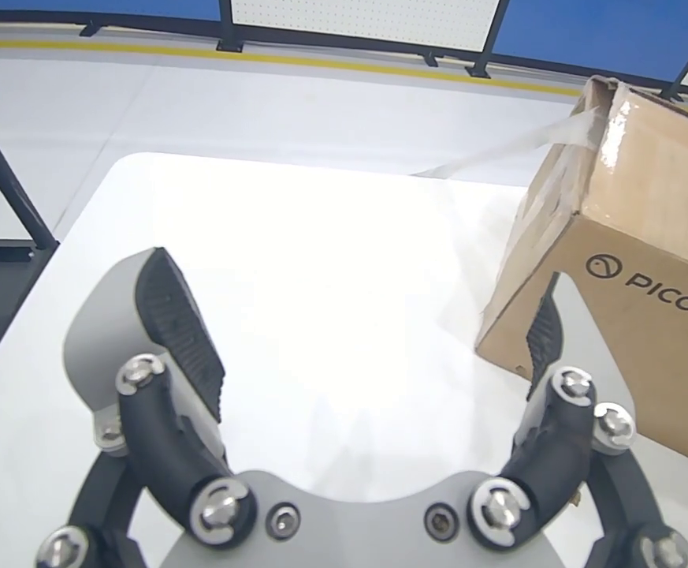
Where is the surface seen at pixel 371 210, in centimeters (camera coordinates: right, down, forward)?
(3.2, -8.3, 41.9)

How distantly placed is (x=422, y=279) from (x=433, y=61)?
228.3 cm

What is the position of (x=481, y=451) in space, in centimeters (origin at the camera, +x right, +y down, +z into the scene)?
(10.1, 12.3, 27.7)

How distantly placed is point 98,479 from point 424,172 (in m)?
1.565

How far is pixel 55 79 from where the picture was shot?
1.654 meters

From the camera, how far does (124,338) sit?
0.284 feet

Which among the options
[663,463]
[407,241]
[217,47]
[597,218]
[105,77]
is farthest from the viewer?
[217,47]

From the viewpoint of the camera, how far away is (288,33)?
2002 millimetres

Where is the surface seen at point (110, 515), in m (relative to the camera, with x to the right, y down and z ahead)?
(-0.049, 0.048, 0.081)

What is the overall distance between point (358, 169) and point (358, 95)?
2.111 feet

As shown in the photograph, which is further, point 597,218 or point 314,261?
point 314,261

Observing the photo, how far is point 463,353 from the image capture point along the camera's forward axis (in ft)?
1.060

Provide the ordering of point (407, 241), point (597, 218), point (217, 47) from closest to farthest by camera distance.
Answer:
point (597, 218) → point (407, 241) → point (217, 47)

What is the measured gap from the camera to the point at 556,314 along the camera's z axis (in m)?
0.100

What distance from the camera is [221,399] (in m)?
0.284

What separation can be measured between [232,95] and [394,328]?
1771 millimetres

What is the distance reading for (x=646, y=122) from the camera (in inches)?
8.24

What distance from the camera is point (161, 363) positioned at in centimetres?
8.5

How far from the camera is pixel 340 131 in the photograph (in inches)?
64.74

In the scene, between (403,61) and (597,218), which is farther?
(403,61)

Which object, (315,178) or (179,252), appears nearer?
(179,252)

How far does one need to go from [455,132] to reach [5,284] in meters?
1.743

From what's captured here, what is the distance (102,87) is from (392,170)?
1372 mm
